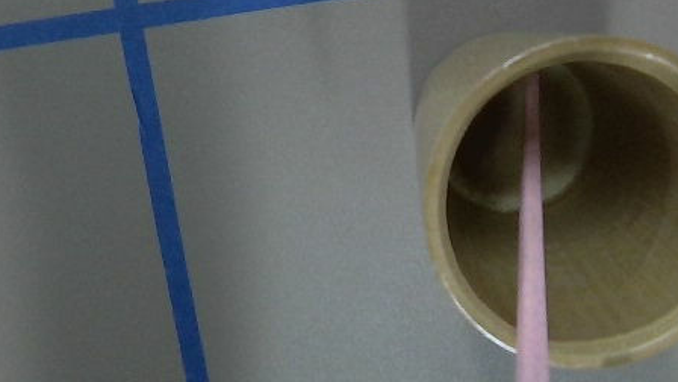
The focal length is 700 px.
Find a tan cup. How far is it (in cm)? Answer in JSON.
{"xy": [648, 161], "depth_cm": 22.5}
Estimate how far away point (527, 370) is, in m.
0.14
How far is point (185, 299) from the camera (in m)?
0.30
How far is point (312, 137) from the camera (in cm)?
29.4
